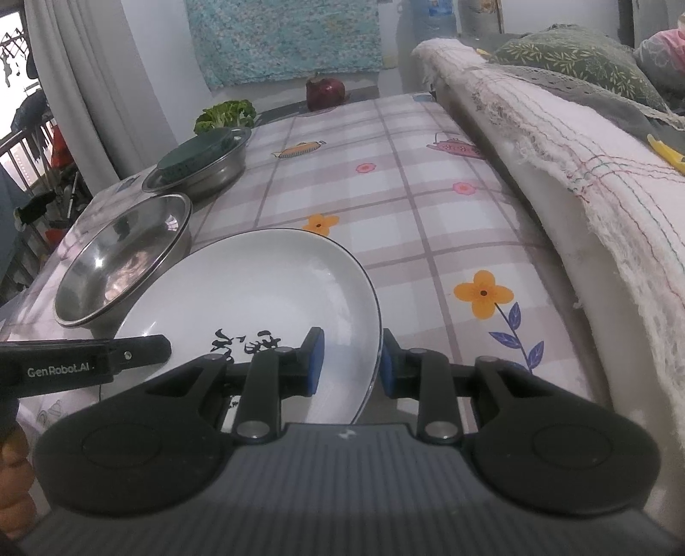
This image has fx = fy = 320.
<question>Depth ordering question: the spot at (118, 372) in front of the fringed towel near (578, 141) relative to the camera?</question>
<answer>Yep.</answer>
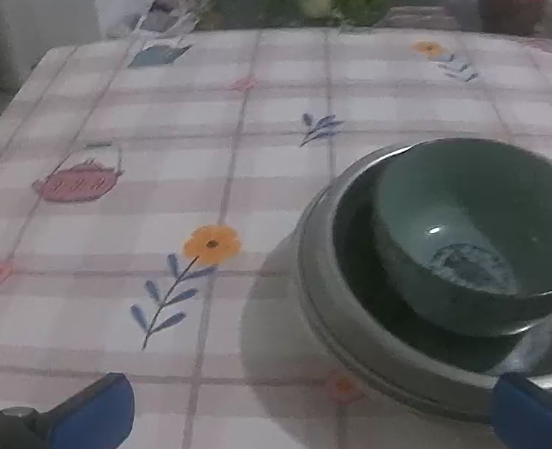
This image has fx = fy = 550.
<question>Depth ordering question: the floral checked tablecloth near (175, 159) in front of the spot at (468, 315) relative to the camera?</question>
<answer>Nope.</answer>
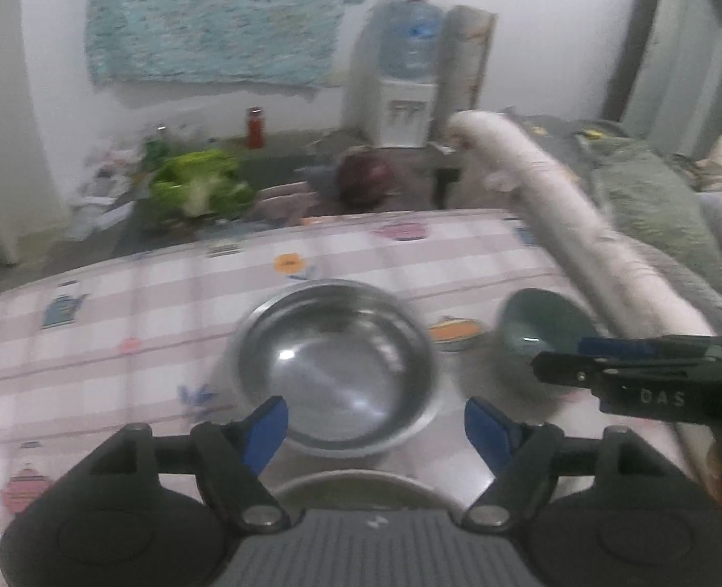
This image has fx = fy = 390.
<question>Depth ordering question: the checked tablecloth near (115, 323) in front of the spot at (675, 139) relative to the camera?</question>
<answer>Yep.</answer>
